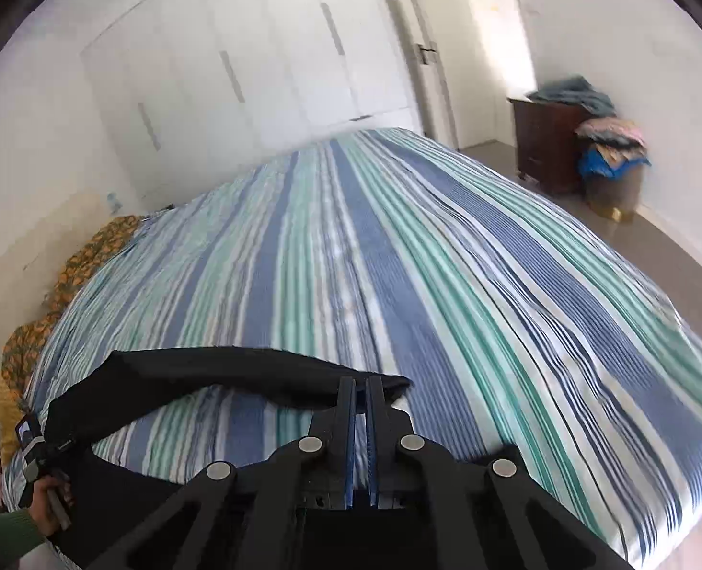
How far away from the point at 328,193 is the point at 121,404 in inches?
26.83

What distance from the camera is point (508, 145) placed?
235.0cm

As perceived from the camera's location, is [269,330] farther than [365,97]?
No

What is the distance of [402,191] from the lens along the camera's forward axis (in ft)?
2.076

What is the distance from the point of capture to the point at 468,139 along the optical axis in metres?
2.417

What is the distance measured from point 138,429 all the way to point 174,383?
106 mm

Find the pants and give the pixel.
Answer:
(237, 372)

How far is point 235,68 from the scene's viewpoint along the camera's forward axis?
5.340 feet

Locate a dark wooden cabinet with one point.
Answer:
[544, 142]

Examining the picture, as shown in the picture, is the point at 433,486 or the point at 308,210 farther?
the point at 308,210

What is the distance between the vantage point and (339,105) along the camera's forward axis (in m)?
1.926

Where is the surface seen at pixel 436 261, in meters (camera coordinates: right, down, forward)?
(0.120, -0.034, 0.402)

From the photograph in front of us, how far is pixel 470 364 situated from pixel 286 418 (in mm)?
197

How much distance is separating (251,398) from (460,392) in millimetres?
233

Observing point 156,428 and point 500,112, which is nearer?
point 156,428

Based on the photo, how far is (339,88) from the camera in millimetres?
1847

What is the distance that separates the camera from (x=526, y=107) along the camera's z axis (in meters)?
1.243

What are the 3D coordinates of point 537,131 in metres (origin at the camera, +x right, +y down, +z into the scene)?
(1.032, -0.889, 1.245)

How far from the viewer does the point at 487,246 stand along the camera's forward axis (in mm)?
395

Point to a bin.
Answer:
(611, 171)

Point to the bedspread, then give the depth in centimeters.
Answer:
[400,267], 41.7 centimeters
